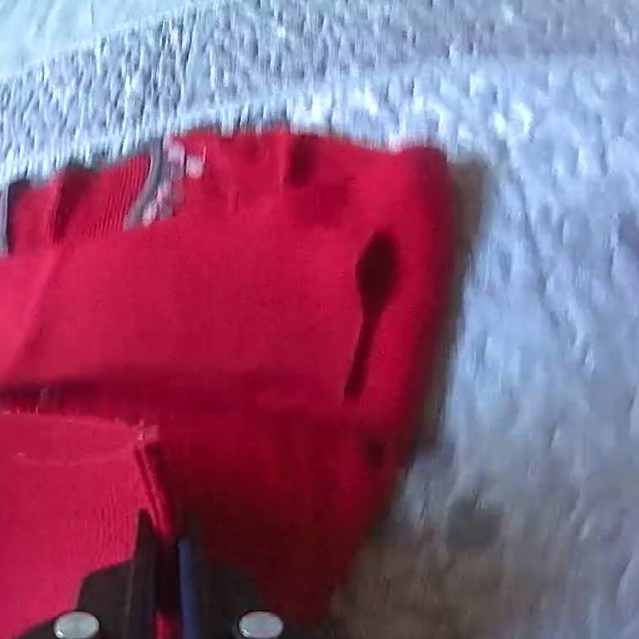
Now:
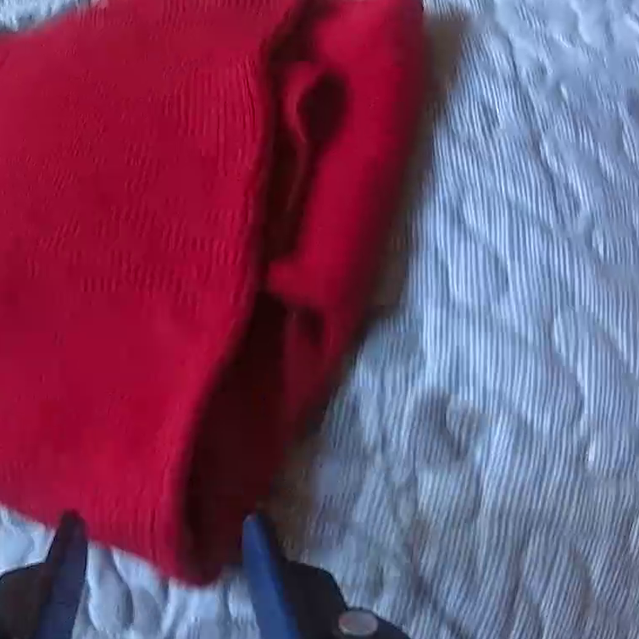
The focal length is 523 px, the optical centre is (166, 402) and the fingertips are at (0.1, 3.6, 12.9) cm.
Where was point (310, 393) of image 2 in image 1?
[375, 503]
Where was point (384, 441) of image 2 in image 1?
[429, 535]
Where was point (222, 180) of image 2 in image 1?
[299, 335]
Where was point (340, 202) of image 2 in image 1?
[392, 352]
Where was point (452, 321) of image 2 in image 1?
[478, 440]
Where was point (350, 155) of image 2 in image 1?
[399, 310]
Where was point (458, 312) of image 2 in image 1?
[482, 432]
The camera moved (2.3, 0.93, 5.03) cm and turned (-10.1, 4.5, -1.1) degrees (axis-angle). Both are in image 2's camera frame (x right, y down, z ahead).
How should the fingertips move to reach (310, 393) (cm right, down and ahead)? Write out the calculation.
Same point in image 1: (375, 503)
Lens distortion: too large to triangulate
Estimated depth: about 15.9 cm
Right of the camera = (x - centre x) * depth / focal length = (310 - 166) * 15.9 / 523 = 4.4 cm
Down from the camera = (y - centre y) * depth / focal length = (393 - 402) * 15.9 / 523 = -0.3 cm
Offset = (right, down, depth) - fingertips = (4.4, -0.3, 15.9) - (0.1, 3.6, 12.9) = (4.3, -3.9, 3.0) cm
Is that point where the fingertips would close? no
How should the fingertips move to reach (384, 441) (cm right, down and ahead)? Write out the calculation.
Same point in image 1: (429, 535)
Lens distortion: too large to triangulate
Estimated depth: about 14.7 cm
Right of the camera: about 6.6 cm
Down from the camera: about 1.1 cm
Offset = (right, down, depth) - fingertips = (6.6, 1.1, 14.7) - (0.1, 3.6, 12.9) = (6.5, -2.5, 1.8) cm
Is that point where the fingertips would close? no
